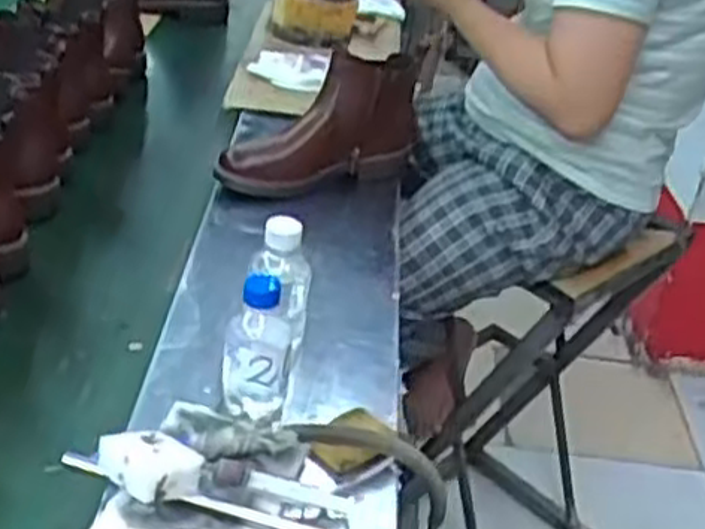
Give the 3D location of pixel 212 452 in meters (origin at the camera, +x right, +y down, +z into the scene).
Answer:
(-0.110, 0.148, 0.754)

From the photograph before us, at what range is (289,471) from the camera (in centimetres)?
76.6

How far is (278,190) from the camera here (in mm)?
1225

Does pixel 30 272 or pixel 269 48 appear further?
pixel 269 48

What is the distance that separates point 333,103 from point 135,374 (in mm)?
412

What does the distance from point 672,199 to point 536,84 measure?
3.249ft

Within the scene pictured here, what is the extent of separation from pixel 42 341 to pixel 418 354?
0.65 meters

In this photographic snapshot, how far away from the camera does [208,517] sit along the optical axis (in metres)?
0.71

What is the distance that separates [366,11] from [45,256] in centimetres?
103.8

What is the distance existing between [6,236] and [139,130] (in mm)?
463

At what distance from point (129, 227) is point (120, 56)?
399mm

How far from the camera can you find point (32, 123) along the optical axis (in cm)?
112.1

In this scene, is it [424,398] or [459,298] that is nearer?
[459,298]

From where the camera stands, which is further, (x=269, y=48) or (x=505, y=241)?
(x=269, y=48)

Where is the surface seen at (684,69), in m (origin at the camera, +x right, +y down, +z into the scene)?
(0.406, -0.238, 1.205)

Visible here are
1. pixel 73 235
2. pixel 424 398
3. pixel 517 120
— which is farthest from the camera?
pixel 424 398

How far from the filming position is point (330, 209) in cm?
128.9

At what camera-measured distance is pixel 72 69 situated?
1.30 metres

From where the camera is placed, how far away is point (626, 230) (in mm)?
1303

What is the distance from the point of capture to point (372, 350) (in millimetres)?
976

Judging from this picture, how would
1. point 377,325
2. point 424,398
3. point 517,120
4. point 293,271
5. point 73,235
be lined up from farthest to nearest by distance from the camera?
point 424,398, point 517,120, point 73,235, point 377,325, point 293,271

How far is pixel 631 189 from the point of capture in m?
1.28

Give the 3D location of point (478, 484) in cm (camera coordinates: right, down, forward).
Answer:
(25.4, 44.4, 194.7)
